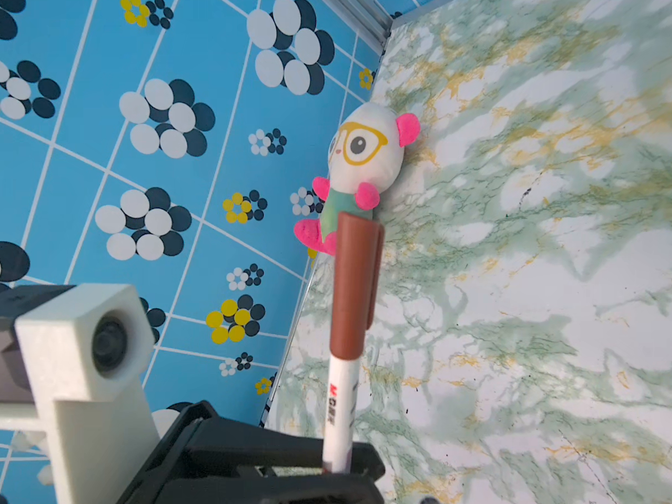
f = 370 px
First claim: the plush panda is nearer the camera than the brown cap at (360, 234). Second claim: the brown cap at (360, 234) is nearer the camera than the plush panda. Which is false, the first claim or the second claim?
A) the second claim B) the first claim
B) the first claim
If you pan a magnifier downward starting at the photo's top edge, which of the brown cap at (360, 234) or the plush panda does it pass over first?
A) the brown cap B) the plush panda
B) the plush panda
